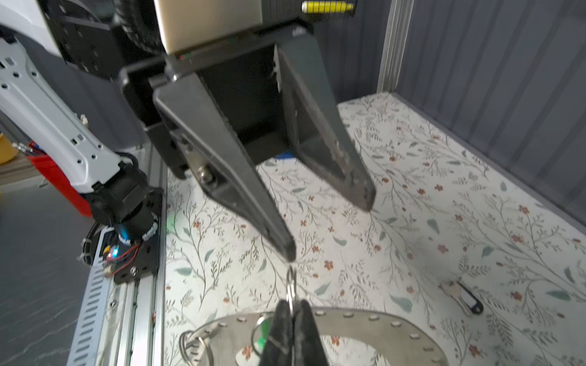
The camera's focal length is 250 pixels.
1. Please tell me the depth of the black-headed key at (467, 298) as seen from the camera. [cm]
38.2 cm.
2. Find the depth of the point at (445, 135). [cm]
64.8 cm.
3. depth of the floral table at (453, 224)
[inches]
18.5 in.
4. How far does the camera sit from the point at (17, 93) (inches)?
12.3 in.
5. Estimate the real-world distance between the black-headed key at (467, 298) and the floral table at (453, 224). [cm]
13.1 cm.
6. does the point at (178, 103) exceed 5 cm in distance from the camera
Yes.
